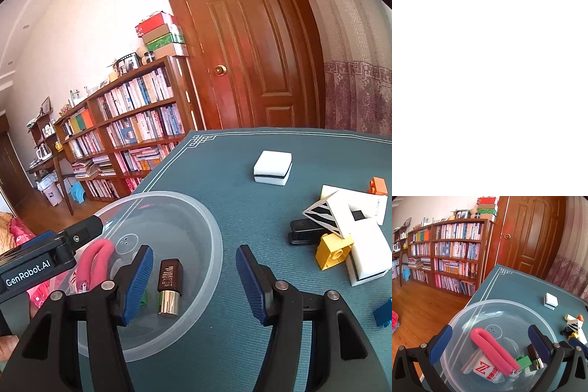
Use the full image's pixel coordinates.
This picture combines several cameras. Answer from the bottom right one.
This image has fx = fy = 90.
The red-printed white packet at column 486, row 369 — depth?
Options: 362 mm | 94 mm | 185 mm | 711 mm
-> 94 mm
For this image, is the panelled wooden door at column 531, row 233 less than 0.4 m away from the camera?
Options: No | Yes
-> No
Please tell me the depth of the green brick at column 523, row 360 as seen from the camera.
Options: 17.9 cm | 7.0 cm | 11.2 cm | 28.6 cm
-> 11.2 cm
